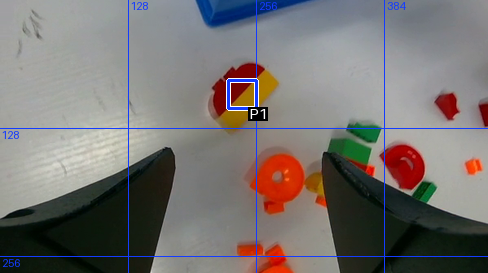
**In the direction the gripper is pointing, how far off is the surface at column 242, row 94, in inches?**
4.8 in

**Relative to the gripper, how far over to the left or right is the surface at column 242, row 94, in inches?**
0.5 in to the left

